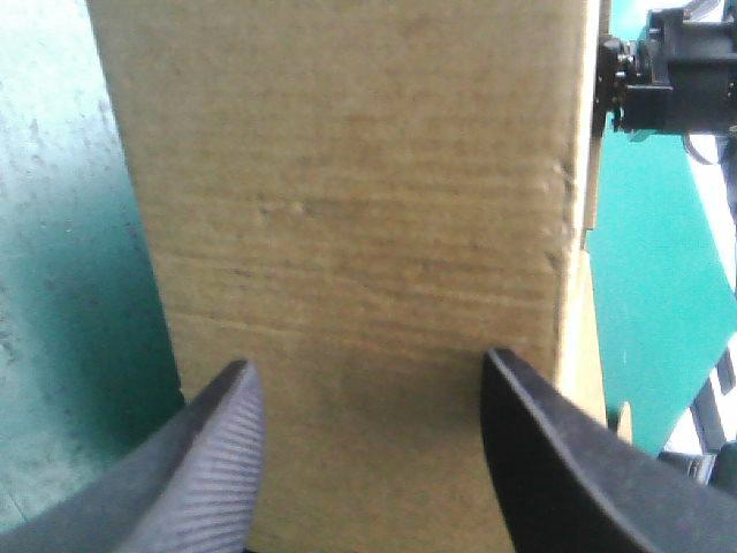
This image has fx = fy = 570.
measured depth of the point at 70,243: 26.5 cm.
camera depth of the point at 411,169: 11.2 cm.
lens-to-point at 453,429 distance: 13.1 cm.
